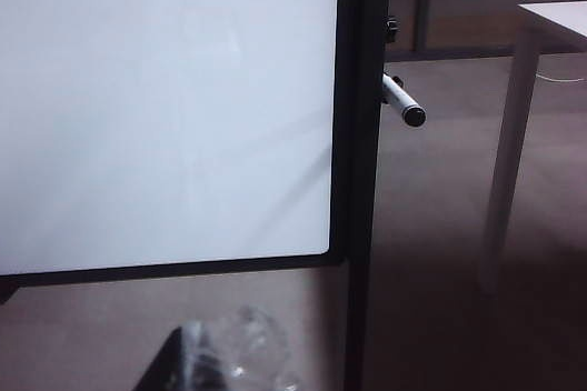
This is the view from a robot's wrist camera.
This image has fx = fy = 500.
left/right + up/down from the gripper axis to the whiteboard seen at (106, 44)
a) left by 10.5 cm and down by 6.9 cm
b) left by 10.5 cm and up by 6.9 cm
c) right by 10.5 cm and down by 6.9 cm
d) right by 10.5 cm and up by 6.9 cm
a
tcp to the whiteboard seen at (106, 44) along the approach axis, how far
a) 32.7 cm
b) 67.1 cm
a
